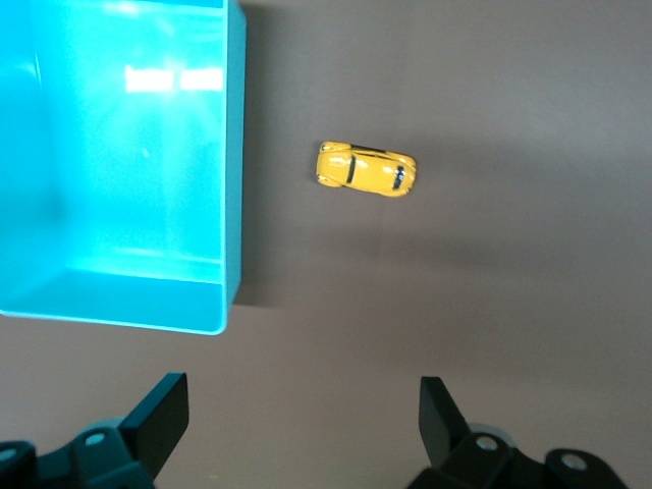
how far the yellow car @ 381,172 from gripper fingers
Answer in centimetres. 28
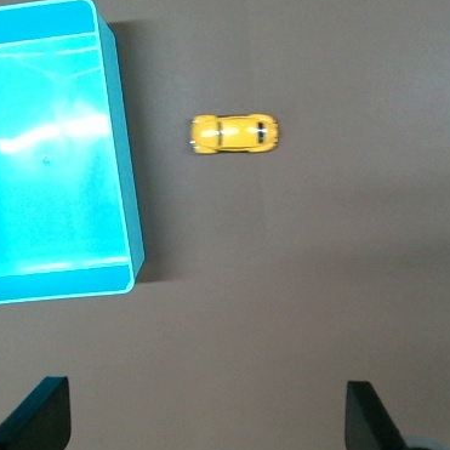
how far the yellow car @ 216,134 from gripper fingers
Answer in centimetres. 45
